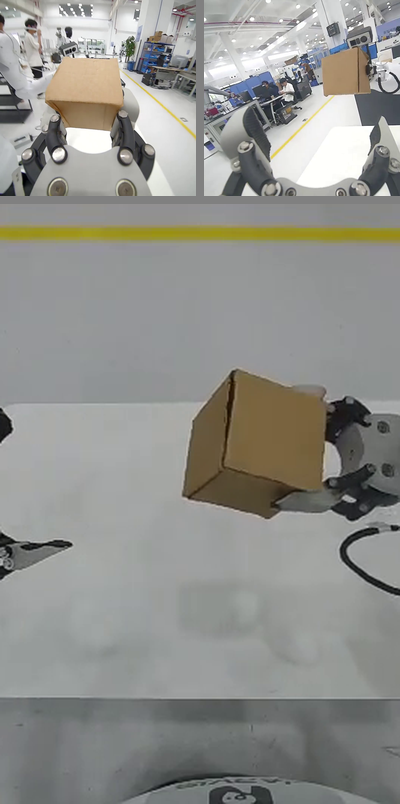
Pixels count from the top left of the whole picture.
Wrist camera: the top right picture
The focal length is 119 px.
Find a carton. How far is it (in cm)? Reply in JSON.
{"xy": [344, 73], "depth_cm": 21.8}
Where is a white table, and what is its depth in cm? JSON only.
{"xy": [361, 151], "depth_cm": 68.8}
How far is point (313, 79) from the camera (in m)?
5.866
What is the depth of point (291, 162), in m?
1.798
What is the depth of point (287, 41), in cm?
663.3
